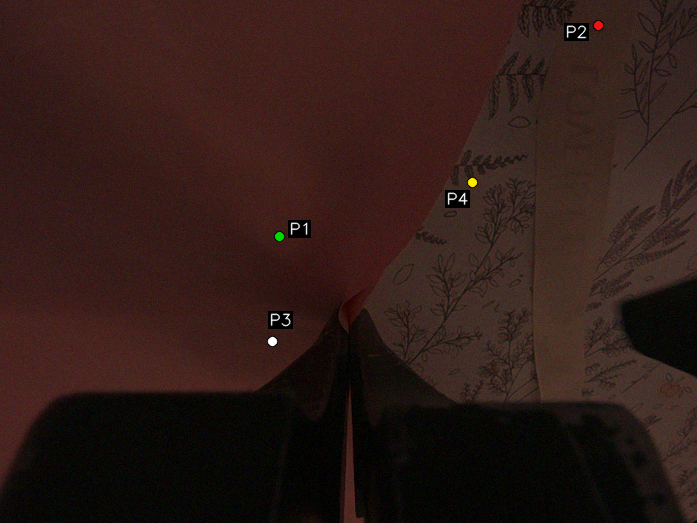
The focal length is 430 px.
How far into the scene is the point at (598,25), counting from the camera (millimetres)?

about 140 mm

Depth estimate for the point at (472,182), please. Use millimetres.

about 157 mm

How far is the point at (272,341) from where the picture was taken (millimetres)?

about 170 mm

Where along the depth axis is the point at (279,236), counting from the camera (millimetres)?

about 149 mm

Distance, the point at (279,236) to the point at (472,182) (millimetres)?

about 73 mm

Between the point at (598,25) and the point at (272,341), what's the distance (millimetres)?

about 161 mm

